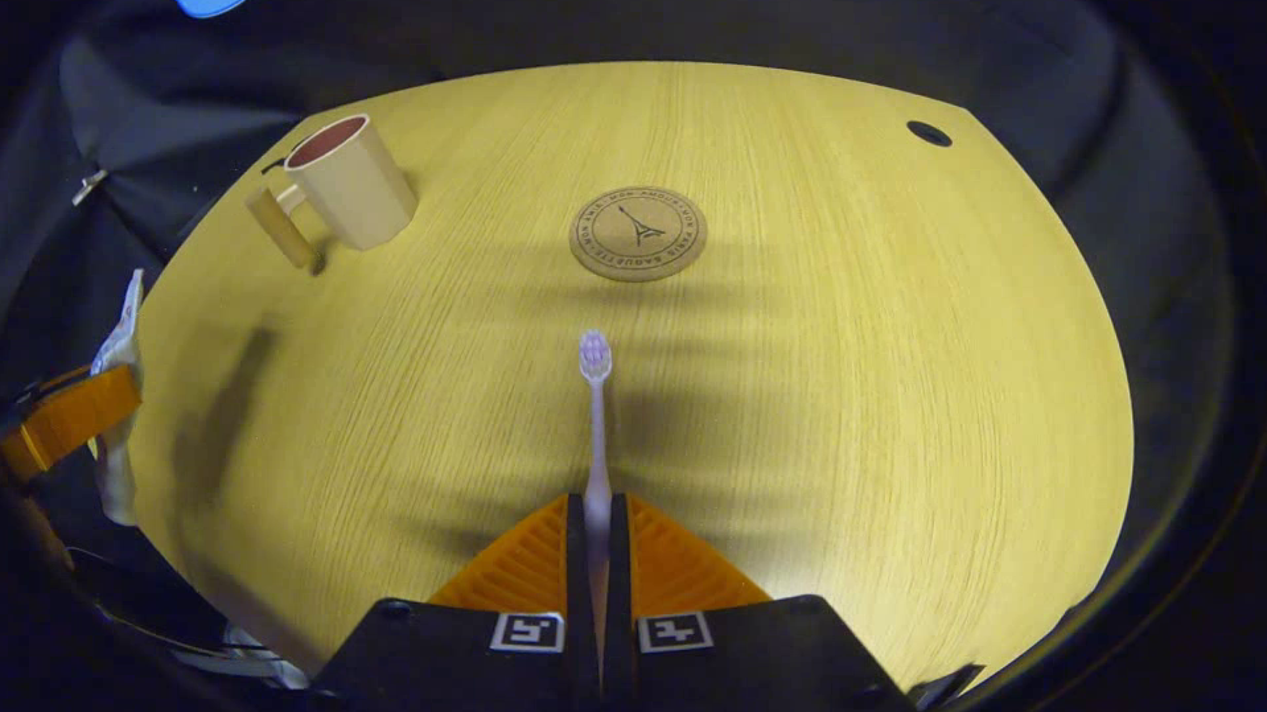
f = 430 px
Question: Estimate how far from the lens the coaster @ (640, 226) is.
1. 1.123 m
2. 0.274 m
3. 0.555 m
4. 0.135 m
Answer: 2

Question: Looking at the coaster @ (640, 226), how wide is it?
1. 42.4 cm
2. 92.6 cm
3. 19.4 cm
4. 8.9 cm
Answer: 4

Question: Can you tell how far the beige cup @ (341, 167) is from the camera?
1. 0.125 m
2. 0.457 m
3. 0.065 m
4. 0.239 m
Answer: 4

